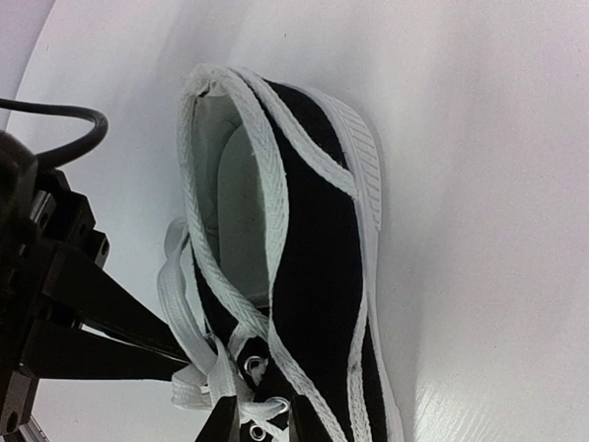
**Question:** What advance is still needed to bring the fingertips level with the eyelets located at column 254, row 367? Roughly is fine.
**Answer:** 0.02 metres.

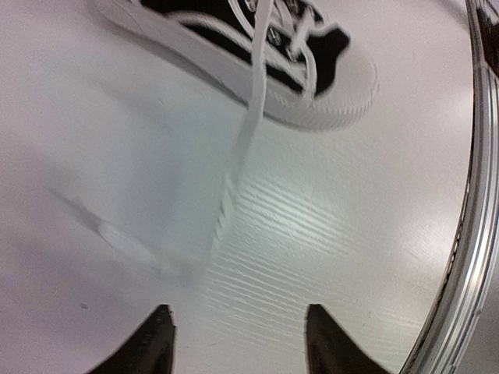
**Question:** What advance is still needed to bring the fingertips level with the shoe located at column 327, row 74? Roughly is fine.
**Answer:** 0.12 metres.

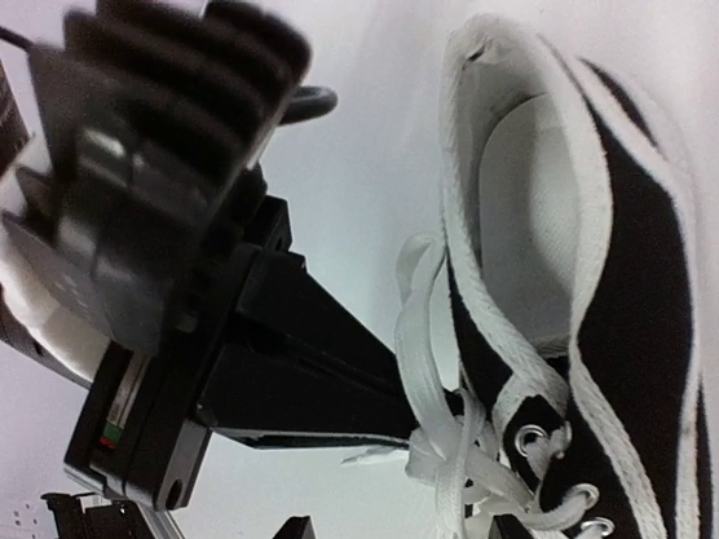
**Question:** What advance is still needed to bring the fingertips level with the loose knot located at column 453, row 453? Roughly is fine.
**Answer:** 0.02 metres.

